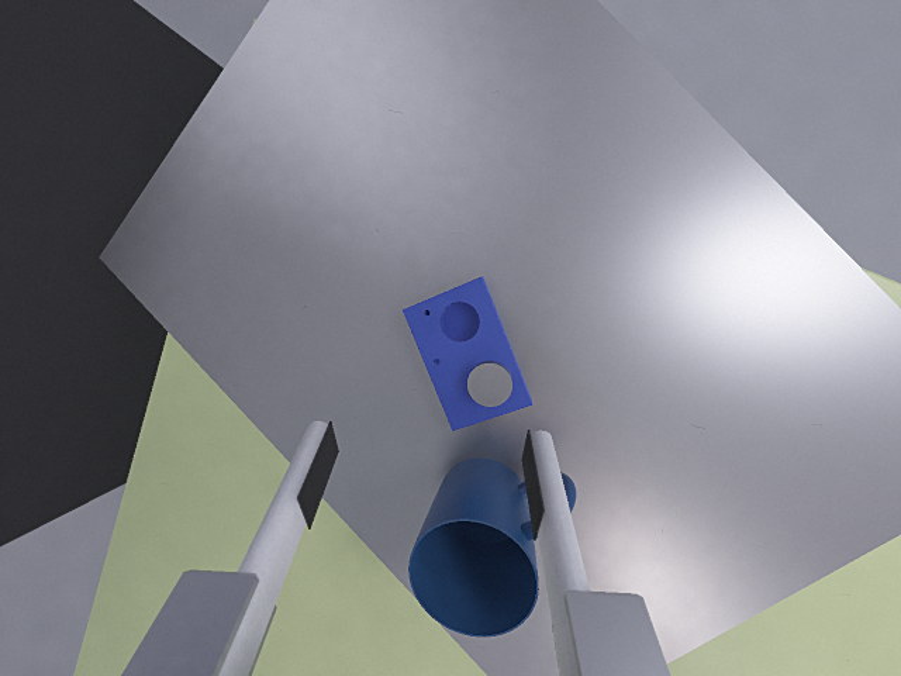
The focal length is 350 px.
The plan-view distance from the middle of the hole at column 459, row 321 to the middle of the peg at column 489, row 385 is 4.9 centimetres.
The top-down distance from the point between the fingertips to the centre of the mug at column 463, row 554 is 11.4 centimetres.
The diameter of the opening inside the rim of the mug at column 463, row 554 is 7.5 centimetres.
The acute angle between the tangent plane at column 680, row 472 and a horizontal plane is 0°.
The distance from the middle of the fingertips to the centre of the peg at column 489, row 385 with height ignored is 1.9 centimetres.
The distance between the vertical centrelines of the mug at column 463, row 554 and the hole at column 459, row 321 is 14.8 centimetres.
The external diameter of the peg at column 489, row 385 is 3.2 centimetres.
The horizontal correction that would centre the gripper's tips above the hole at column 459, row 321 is 3.4 centimetres.
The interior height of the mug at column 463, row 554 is 7.5 centimetres.
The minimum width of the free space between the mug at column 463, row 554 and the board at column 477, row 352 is 3.0 centimetres.
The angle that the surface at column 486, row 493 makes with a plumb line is 2°.
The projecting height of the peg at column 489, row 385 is 0.9 centimetres.
